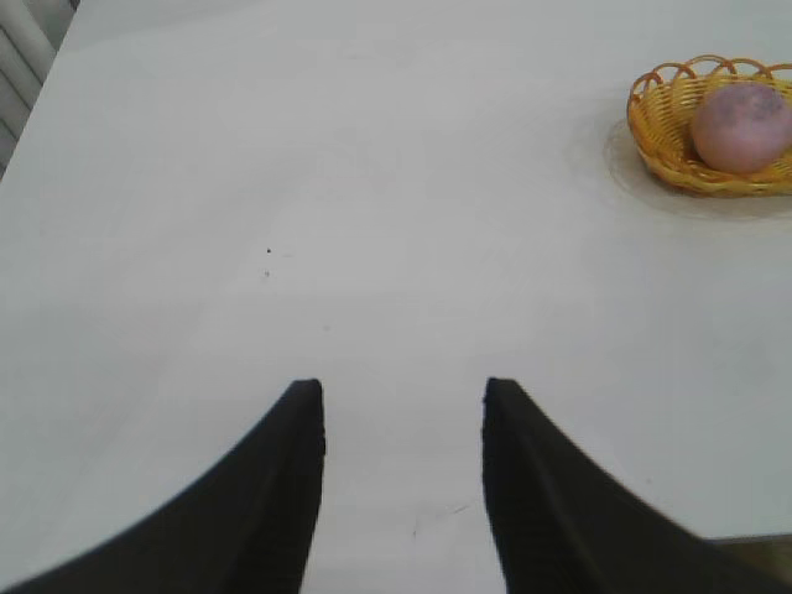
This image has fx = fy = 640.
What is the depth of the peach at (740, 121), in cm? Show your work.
Real size ≈ 6.0 cm
Edges: (740, 82), (740, 173)
Size in pixels = 173 − 82 = 91 px
Distance = focal length × real size / size in pixels = 640 × 6.0 / 91 = 42.2 cm
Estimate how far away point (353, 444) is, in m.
0.34
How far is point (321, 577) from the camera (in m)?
0.30
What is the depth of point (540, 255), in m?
0.41
